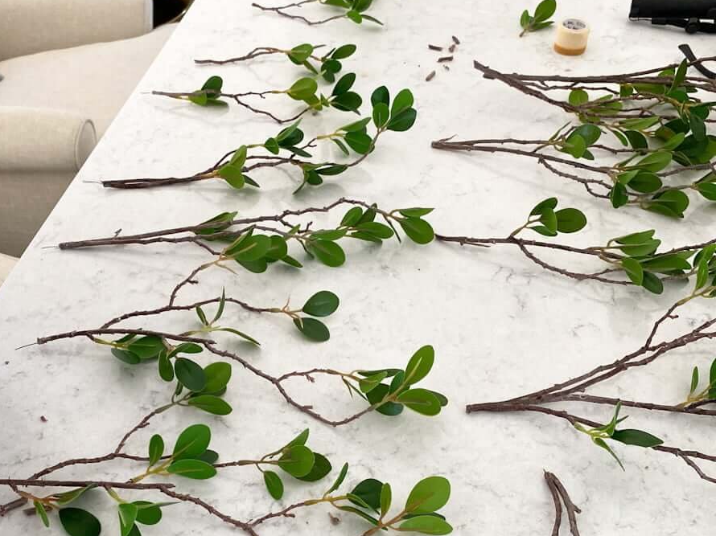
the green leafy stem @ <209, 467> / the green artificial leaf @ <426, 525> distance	188 mm.
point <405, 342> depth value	1281 mm.
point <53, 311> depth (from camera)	1326 mm.
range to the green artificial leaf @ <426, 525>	1076 mm.
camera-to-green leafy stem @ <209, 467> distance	1110 mm.
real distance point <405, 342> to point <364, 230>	147 mm.
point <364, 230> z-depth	1363 mm.
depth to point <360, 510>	1109 mm.
